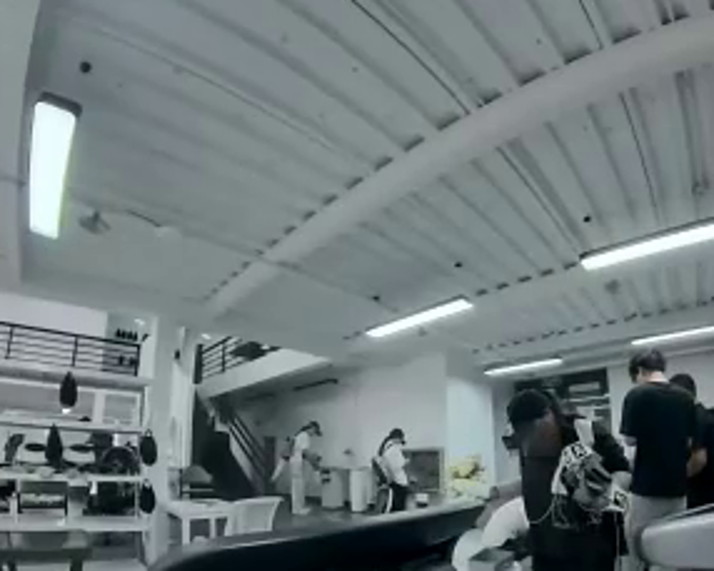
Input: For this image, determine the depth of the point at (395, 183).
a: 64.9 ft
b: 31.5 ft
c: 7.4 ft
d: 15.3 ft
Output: c
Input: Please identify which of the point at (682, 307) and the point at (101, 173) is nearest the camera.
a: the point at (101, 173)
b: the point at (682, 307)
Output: a
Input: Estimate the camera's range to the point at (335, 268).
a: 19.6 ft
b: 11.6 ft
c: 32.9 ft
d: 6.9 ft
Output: b
